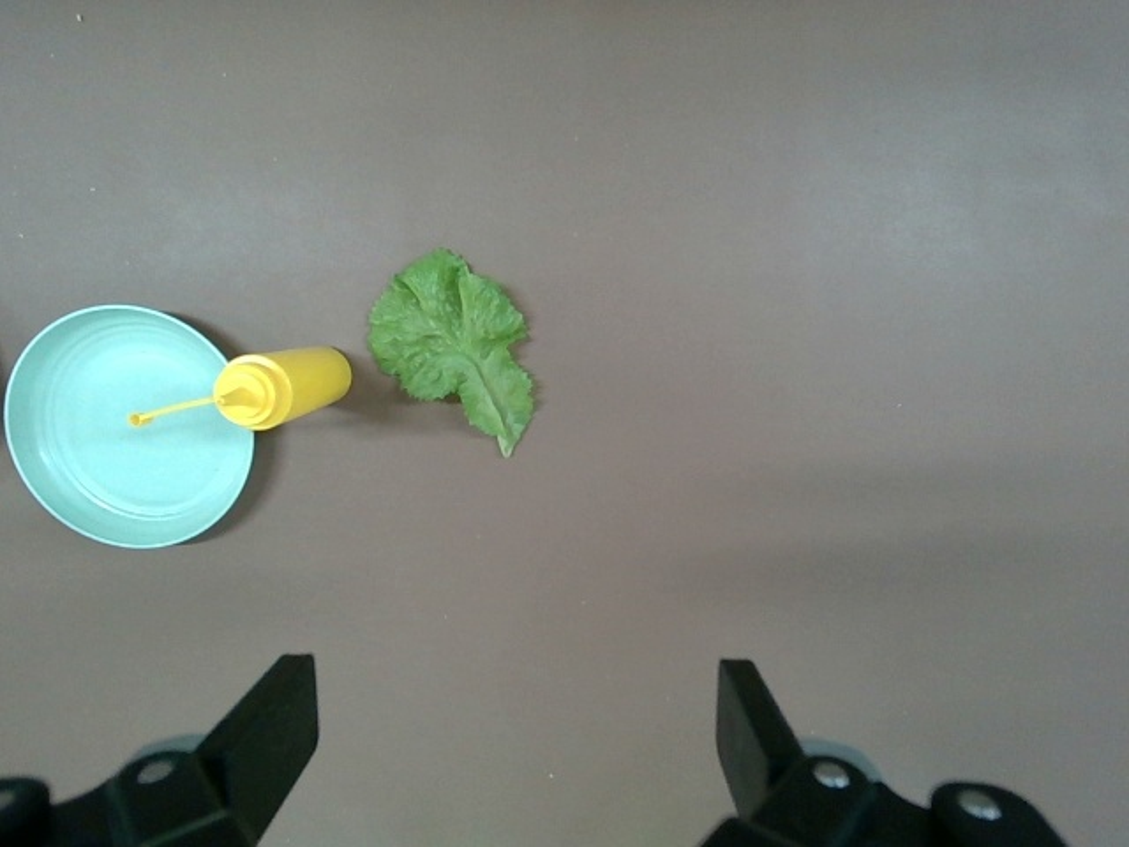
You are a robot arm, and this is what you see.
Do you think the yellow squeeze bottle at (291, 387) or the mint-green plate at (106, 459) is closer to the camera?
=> The yellow squeeze bottle.
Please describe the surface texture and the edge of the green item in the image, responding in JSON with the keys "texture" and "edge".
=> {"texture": "wrinkled", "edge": "ruffled"}
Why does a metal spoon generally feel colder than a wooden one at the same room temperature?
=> Metal conducts heat away from the hand more quickly than wood does.
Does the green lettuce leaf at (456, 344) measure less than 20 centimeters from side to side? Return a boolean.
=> True
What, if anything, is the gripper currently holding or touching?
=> Nothing at all
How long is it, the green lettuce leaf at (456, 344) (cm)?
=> 14.7 centimeters.
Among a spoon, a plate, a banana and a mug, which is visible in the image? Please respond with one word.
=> Plate
